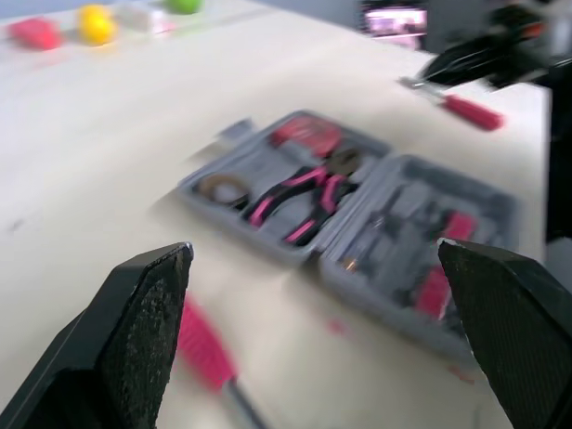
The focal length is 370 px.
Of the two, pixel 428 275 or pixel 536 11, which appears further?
pixel 536 11

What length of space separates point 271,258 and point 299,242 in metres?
0.026

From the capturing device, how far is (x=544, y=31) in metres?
0.297

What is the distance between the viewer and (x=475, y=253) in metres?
0.084

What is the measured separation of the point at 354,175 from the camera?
0.318m

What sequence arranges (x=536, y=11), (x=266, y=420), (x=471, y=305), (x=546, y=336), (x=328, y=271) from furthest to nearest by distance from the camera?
(x=536, y=11), (x=328, y=271), (x=266, y=420), (x=471, y=305), (x=546, y=336)

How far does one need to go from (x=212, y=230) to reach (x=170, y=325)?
0.649ft

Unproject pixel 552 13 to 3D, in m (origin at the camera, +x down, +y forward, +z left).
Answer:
(-0.162, 0.294, -0.215)

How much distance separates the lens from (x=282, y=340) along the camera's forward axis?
0.715 ft

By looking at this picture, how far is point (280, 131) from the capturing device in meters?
0.358

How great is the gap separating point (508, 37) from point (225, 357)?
32.2 centimetres

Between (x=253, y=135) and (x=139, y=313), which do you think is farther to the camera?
(x=253, y=135)

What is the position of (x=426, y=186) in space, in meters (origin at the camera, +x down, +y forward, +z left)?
(-0.027, 0.347, -0.134)

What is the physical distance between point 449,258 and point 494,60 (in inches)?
11.08

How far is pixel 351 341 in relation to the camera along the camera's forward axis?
0.733ft

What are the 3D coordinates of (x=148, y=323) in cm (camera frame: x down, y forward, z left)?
(2.1, 7.1, 2.7)

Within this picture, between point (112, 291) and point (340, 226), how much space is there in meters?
0.210

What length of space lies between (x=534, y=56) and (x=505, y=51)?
25 millimetres

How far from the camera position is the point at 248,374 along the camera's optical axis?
0.653ft

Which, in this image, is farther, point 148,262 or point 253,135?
point 253,135

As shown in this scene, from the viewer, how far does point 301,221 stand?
273 millimetres

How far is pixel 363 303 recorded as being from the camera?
0.748ft

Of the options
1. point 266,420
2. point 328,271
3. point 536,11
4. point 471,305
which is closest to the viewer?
point 471,305
